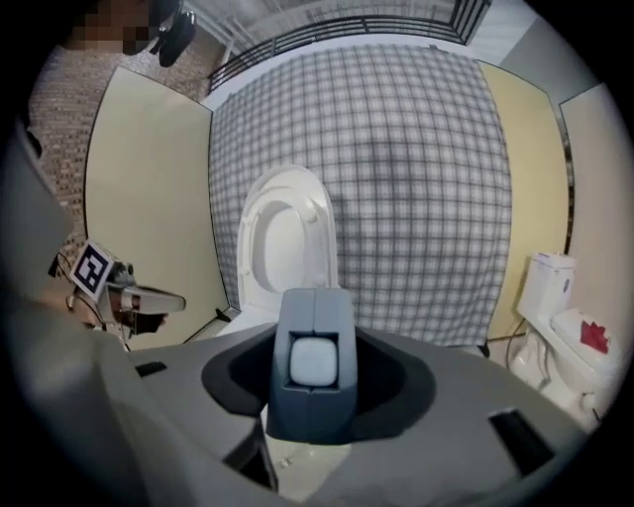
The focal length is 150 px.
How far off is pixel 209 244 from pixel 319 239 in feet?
3.491

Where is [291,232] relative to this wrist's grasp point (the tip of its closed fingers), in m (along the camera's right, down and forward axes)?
(-0.089, -0.120, 0.418)

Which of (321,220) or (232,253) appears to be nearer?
(321,220)

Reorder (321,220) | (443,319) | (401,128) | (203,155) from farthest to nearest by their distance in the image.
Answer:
(203,155)
(443,319)
(401,128)
(321,220)

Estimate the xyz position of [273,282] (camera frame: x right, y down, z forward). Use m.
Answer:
(-0.175, 0.124, 0.561)

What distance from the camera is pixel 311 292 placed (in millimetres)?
87

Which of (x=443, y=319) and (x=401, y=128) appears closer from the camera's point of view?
(x=401, y=128)

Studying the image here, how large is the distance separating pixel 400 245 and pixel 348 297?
62.6cm

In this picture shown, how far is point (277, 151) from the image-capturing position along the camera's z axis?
2.208ft

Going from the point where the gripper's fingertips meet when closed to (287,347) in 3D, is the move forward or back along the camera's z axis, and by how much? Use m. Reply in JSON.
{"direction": "back", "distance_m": 0.038}

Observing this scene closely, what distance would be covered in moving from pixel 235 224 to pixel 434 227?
112.6cm

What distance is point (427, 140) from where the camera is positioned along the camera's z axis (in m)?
0.463

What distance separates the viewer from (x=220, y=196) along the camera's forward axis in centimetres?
94.4

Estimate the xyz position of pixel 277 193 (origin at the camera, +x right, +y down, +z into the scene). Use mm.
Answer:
(-134, -189, 463)

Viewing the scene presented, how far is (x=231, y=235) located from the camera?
0.965 meters

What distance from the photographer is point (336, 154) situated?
1.934 feet

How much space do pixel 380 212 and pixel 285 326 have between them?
0.631 m

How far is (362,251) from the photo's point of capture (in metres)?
0.663

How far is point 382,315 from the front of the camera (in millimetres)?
701

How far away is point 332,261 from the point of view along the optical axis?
17.54 inches

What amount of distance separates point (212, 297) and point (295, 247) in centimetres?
102.6

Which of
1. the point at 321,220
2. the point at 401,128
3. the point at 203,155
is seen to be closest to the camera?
the point at 321,220

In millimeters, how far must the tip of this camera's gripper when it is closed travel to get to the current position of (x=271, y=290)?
464

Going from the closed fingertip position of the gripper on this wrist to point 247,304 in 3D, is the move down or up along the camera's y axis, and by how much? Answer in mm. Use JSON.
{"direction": "down", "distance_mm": 167}

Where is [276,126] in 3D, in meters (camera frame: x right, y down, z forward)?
(-0.222, -0.663, 0.641)

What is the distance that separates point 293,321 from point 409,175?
2.277ft

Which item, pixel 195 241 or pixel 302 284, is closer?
pixel 302 284
